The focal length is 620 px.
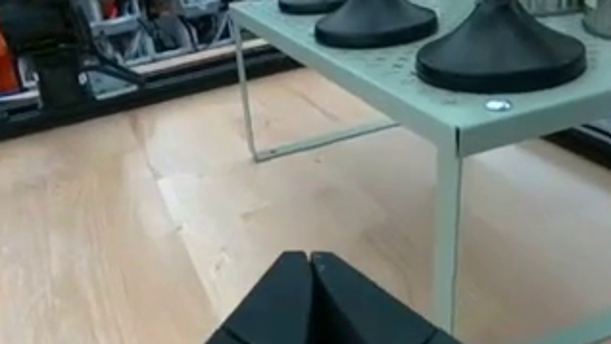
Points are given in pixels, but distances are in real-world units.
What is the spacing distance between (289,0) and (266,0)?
60mm

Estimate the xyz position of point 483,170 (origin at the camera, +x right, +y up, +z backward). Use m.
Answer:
(0.133, 0.002, -0.487)

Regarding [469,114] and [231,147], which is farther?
[231,147]

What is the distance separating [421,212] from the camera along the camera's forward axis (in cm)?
44.0

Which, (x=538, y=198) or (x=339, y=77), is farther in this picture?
(x=538, y=198)

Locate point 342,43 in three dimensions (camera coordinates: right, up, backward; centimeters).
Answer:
(1.9, 6.8, -33.1)

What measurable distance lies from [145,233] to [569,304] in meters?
0.279

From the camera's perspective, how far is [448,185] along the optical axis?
241 mm

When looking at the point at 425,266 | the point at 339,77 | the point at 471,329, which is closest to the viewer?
the point at 339,77

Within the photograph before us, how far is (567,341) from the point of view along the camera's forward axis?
0.316 meters

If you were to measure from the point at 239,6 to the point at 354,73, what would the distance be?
0.215 meters

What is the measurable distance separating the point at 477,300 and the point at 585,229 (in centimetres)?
10.0

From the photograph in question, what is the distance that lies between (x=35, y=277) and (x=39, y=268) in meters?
0.013

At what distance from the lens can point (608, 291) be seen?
34.9 centimetres

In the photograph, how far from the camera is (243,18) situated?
0.462m

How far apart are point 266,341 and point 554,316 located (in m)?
0.301

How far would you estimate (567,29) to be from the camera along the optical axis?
12.65 inches

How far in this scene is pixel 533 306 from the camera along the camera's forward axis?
34.3 centimetres

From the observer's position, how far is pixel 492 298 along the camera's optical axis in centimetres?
35.2

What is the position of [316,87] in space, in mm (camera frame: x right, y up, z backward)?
(10, 94, -701)

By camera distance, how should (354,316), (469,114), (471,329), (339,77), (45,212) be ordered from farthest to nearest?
(45,212) > (471,329) > (339,77) > (469,114) > (354,316)

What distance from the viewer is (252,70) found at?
29.79 inches

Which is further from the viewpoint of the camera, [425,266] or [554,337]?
[425,266]
